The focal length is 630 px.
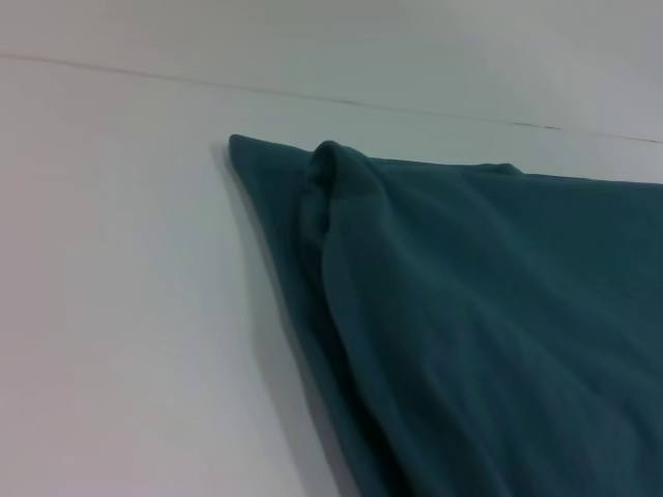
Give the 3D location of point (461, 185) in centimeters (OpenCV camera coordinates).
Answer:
(7.6, -3.7, 34.9)

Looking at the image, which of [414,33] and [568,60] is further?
[568,60]

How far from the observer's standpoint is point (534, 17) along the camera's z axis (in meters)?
0.70

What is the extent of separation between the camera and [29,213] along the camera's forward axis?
25.6 centimetres

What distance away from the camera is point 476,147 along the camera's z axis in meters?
0.43

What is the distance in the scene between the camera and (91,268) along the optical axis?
0.805ft

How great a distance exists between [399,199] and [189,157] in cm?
10.7

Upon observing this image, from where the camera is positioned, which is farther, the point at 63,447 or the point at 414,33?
the point at 414,33

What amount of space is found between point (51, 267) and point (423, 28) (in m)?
0.43

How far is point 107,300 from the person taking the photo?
0.776 ft

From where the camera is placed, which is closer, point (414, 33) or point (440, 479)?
point (440, 479)

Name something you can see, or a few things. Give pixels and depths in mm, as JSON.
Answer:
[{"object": "shirt", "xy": [342, 207], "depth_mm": 286}]

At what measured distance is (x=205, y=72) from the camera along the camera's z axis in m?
0.38

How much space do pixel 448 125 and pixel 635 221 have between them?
0.442ft

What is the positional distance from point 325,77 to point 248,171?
14.6 cm

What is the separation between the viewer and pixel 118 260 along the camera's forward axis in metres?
0.25

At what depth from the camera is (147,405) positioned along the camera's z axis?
0.692 feet

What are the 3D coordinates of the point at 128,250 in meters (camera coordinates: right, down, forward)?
(-0.080, -0.001, 0.259)
